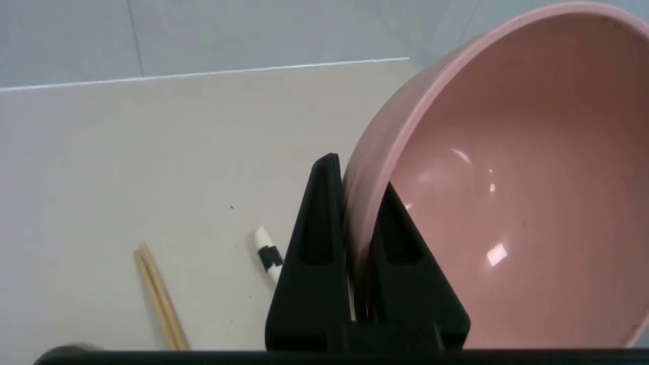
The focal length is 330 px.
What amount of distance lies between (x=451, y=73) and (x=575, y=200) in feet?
0.379

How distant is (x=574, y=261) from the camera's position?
15.1cm

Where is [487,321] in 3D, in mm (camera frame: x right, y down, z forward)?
(77, 62, 152)

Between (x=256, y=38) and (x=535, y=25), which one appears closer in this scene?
(x=535, y=25)

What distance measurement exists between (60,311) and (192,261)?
0.411 ft

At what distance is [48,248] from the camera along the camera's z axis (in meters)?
0.356

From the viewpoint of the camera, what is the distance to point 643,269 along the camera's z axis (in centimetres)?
13.6

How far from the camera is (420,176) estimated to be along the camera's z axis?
149 mm

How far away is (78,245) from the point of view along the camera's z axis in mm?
365

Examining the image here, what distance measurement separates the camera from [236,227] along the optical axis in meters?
0.425

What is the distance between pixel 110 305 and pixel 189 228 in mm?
115

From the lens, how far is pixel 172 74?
0.602 m

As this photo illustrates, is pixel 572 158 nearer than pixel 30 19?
Yes

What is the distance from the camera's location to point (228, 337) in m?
0.332

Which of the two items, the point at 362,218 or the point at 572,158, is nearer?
the point at 362,218

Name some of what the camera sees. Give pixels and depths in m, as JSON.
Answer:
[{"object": "bowl", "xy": [508, 183], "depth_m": 0.158}]

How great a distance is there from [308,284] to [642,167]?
0.153 metres

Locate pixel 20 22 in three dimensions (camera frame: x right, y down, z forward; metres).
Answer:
(-0.401, -0.222, 0.440)
